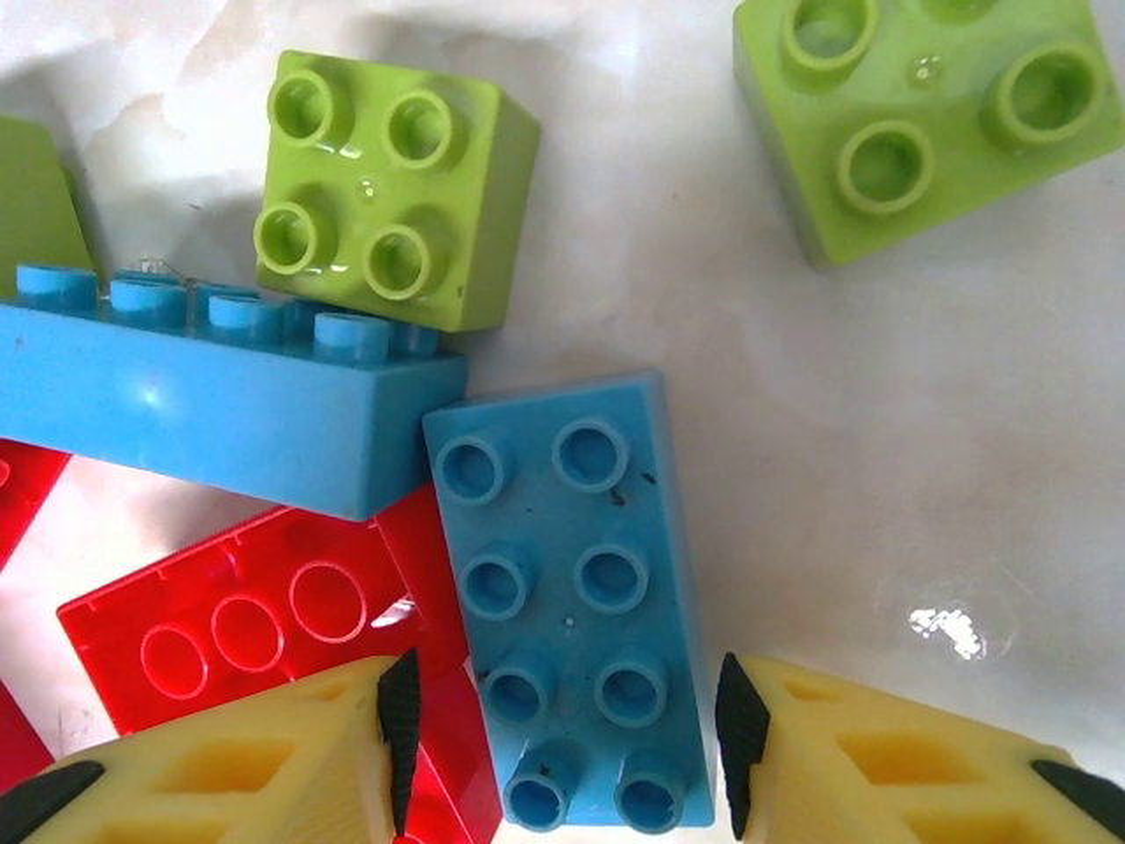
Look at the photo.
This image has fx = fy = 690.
Operator: Based on the image, is the square lime green brick @ (399, 167) more than 2.6 in across? Answer in JSON.
Robot: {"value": false}
Operator: If the robot picked up the square lime green brick @ (399, 167) and carried it over to the blue lego @ (556, 482), would it move up or down in the image? Answer in JSON.
Robot: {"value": "down"}
